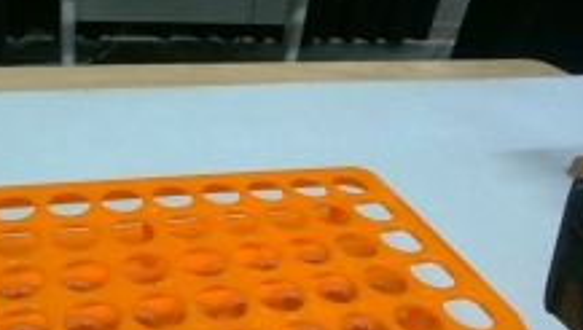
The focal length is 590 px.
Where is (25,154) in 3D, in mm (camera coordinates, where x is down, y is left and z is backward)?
(-7, 166, -345)

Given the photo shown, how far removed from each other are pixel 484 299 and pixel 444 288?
0.015m

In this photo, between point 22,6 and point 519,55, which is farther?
point 22,6

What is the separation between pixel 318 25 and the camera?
100.91 inches

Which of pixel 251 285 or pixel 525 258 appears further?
pixel 525 258

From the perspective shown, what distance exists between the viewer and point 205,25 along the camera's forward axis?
233.6 cm

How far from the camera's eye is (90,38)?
217.1 cm

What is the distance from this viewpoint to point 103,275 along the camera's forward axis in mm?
211

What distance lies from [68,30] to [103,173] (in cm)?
147.5

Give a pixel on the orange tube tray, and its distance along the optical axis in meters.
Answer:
(202, 296), 0.213 meters

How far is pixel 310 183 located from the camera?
299 mm

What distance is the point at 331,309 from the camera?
218 mm

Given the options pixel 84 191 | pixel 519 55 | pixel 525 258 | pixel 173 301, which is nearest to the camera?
pixel 173 301

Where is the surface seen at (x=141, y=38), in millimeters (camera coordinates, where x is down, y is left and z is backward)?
(-502, 601, -2268)

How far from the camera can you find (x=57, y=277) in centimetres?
20.3

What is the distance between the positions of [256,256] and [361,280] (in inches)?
1.71

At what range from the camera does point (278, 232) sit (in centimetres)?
25.5

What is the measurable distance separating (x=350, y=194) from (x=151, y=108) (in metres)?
0.203
